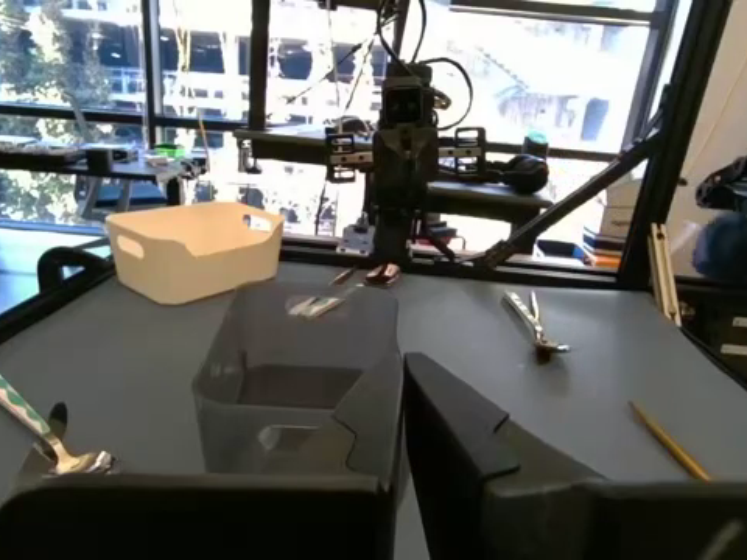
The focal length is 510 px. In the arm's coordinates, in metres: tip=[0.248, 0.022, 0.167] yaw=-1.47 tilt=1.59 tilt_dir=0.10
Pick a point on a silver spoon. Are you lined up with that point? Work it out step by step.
Silver spoon: pixel (95, 461)
Going straight down, the gripper lands: below the image
Offset right in the image ≈ -0.157 m
Offset up in the image ≈ 0.169 m
Image right, in the arm's axes = (cos(yaw), sin(yaw)) = (cos(-1.47), sin(-1.47)) = (0.101, -0.995)
Image up, in the arm's axes = (-sin(yaw), cos(yaw)) = (0.995, 0.101)
Move = offset right × image right + offset up × image up = -0.157 × (0.101, -0.995) + 0.169 × (0.995, 0.101) = (0.152, 0.173) m
Target = tip + move = (0.248, 0.022) + (0.152, 0.173) = (0.400, 0.195) m
Length of the move = √(0.152² + 0.173²) = 0.230 m
Lined up (within 0.02 m)? 0.230 ≥ 0.02, so no
